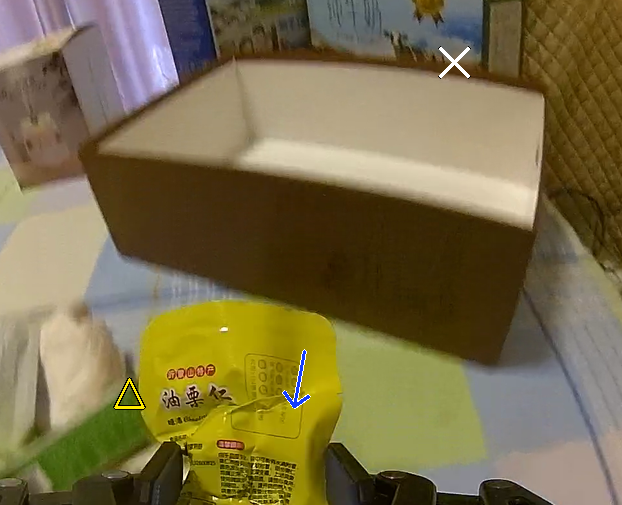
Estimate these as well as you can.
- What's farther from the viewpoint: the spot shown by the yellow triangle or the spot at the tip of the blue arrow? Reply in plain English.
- Looking at the spot shown by the yellow triangle and the spot at the tip of the blue arrow, the one further back is the spot shown by the yellow triangle.
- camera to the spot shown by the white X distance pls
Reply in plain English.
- Looking through the camera, the spot shown by the white X is about 20.7 inches away.
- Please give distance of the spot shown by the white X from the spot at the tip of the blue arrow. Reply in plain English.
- The estimated distance from the spot at the tip of the blue arrow to the spot shown by the white X is 20.1 inches.
